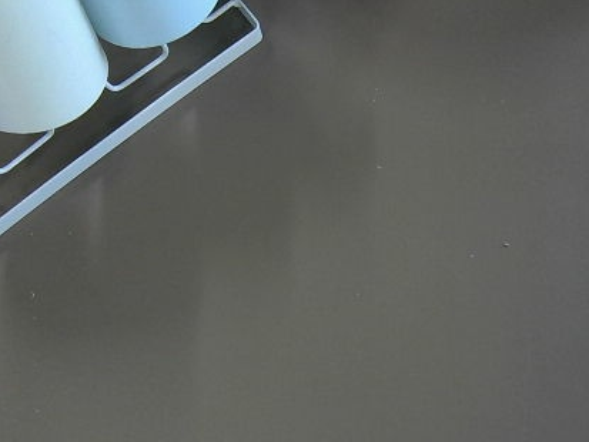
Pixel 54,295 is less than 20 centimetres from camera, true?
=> No
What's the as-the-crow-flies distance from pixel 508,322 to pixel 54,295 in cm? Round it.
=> 27 centimetres
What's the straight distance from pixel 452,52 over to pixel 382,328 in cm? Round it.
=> 18 centimetres
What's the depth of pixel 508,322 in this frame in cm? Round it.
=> 38 centimetres
